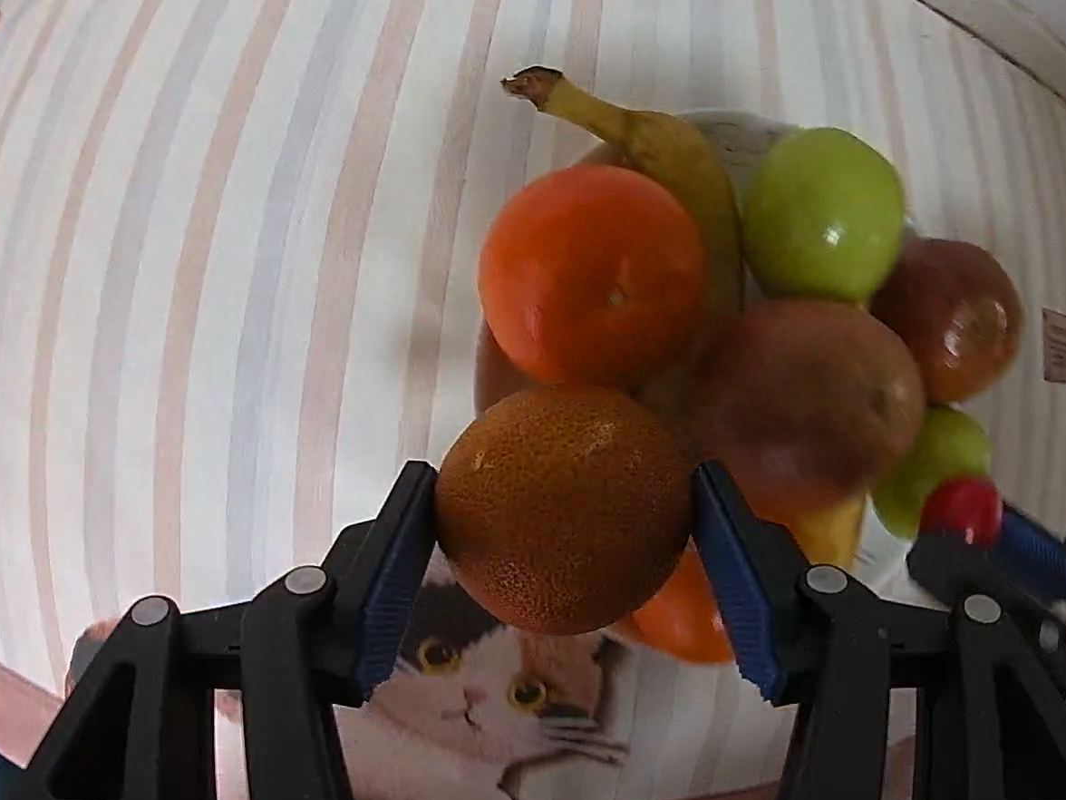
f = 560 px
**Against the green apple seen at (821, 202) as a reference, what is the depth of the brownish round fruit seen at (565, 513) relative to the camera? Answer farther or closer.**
closer

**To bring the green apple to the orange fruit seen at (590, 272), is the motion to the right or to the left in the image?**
left

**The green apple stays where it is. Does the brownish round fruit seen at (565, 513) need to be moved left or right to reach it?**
right

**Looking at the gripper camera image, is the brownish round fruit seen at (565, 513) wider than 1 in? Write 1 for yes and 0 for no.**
1

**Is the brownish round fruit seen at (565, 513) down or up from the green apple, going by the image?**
down

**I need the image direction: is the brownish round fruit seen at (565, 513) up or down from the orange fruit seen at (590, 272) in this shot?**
down

